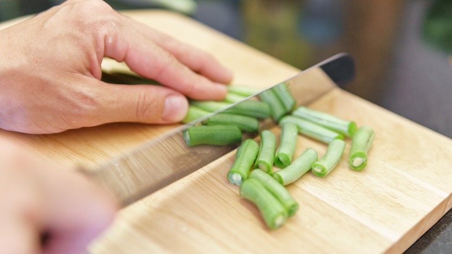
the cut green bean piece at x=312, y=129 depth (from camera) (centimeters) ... 48
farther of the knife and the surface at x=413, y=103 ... surface at x=413, y=103
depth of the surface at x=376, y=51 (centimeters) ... 64
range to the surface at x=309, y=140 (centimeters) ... 48
